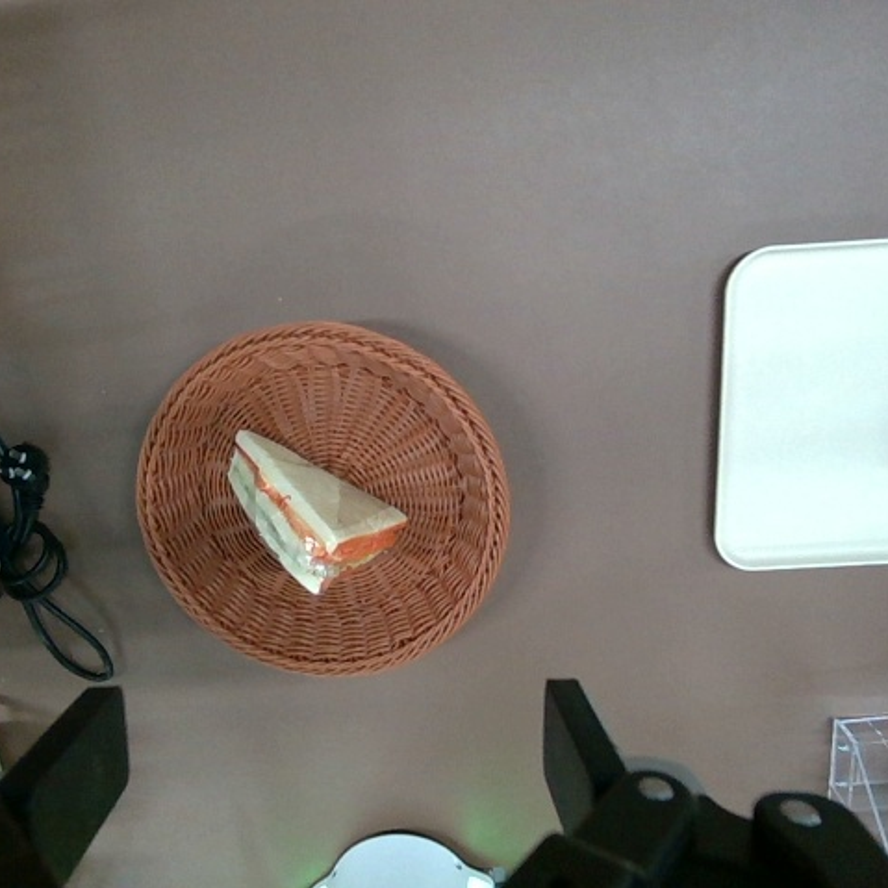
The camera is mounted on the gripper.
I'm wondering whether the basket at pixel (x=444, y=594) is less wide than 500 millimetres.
Yes
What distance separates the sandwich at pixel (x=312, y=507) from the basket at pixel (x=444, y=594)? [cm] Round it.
15
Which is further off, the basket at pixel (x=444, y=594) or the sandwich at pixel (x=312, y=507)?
basket
